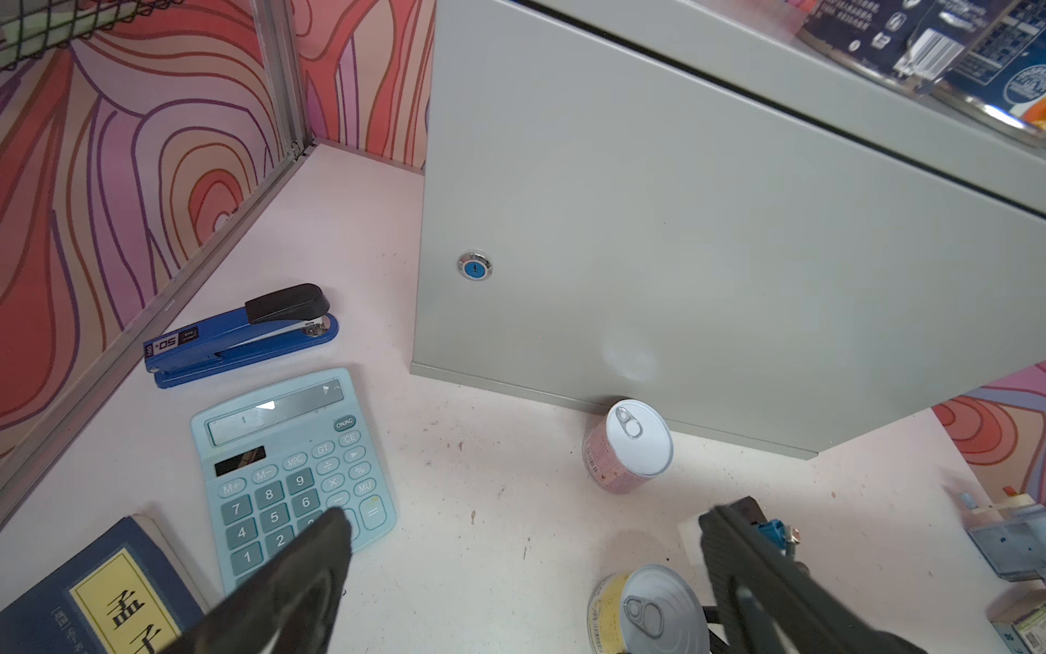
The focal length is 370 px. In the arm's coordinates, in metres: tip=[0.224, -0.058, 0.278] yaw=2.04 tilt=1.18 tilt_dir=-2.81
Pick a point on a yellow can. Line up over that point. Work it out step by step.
Yellow can: at (652, 614)
Going straight down, the gripper lands at: (419, 611)
Error right in the picture ≈ 0.171 m
Error up in the picture ≈ -0.005 m
Picture right, in the arm's axes = (cos(yaw), sin(yaw)) = (cos(2.04), sin(2.04)) = (-0.452, 0.892)
Picture up, in the arm's axes = (-sin(yaw), cos(yaw)) = (-0.892, -0.452)
Move = error right × picture right + error up × picture up = 0.171 × (-0.452, 0.892) + (-0.005) × (-0.892, -0.452) = (-0.073, 0.155) m
Goal = tip + move = (0.224, -0.058) + (-0.073, 0.155) = (0.151, 0.097) m
Length of the move = √((-0.073)² + 0.155²) = 0.171 m
Lined up to begin with (within 0.02 m)? 0.171 ≥ 0.02, so no
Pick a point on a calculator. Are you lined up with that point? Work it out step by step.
Calculator: at (284, 453)
Going straight down, the gripper lands at: (419, 611)
Error right in the picture ≈ -0.129 m
Error up in the picture ≈ 0.098 m
Picture right, in the arm's axes = (cos(yaw), sin(yaw)) = (cos(2.04), sin(2.04)) = (-0.452, 0.892)
Picture up, in the arm's axes = (-sin(yaw), cos(yaw)) = (-0.892, -0.452)
Move = error right × picture right + error up × picture up = -0.129 × (-0.452, 0.892) + 0.098 × (-0.892, -0.452) = (-0.029, -0.159) m
Goal = tip + move = (0.224, -0.058) + (-0.029, -0.159) = (0.195, -0.217) m
Length of the move = √((-0.029)² + (-0.159)²) = 0.162 m
Lined up (within 0.02 m)? 0.162 ≥ 0.02, so no
